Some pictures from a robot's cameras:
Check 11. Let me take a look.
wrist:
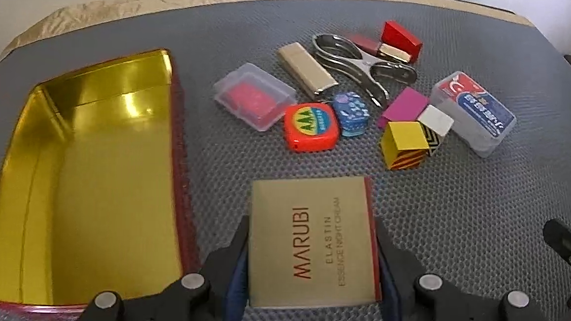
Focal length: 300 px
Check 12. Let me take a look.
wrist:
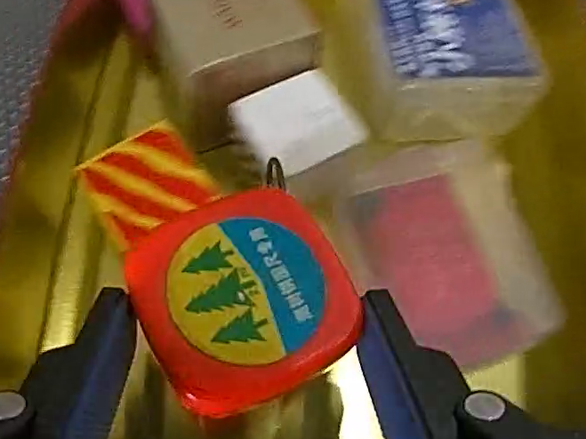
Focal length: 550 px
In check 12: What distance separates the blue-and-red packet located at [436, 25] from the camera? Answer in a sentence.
The depth of the blue-and-red packet located at [436, 25] is 0.182 meters.
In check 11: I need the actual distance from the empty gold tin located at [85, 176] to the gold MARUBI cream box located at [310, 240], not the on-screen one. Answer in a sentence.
The estimated distance from the gold MARUBI cream box located at [310, 240] to the empty gold tin located at [85, 176] is 0.267 meters.
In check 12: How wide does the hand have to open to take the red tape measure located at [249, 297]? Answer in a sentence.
The breadth of the red tape measure located at [249, 297] is about 0.043 meters.
